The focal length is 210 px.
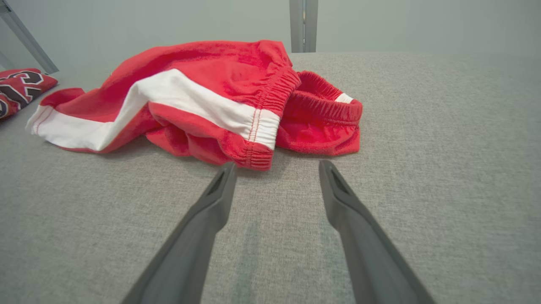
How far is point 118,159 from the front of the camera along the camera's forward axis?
0.635 feet

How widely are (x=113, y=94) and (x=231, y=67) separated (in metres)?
0.130

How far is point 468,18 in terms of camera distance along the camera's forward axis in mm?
496

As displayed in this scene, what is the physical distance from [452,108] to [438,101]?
14 mm

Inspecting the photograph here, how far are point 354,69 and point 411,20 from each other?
425 mm

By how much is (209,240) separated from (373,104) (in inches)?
8.09

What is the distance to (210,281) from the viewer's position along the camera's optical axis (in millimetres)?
121

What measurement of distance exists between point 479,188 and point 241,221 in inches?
6.62

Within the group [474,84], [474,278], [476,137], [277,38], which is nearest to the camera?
[474,278]

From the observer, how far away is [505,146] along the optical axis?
0.165 metres

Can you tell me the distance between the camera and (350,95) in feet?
0.743

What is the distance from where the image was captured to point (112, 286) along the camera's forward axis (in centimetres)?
12.6

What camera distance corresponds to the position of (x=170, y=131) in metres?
0.172

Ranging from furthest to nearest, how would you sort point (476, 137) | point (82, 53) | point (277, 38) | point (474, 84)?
point (82, 53)
point (277, 38)
point (474, 84)
point (476, 137)

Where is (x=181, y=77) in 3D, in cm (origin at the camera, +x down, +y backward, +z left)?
(-5.3, -14.9, 6.4)

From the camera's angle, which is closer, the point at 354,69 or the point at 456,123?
the point at 456,123

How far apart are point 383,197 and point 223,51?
7.05 inches

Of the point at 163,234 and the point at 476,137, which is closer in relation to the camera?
the point at 163,234

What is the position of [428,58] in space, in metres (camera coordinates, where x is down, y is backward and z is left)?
(-0.130, -0.286, -0.222)

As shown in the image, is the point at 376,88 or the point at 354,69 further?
the point at 354,69

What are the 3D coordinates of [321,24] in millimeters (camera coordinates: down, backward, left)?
(-353, -573, -142)

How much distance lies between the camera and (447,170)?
0.504 ft

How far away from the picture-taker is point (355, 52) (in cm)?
32.1
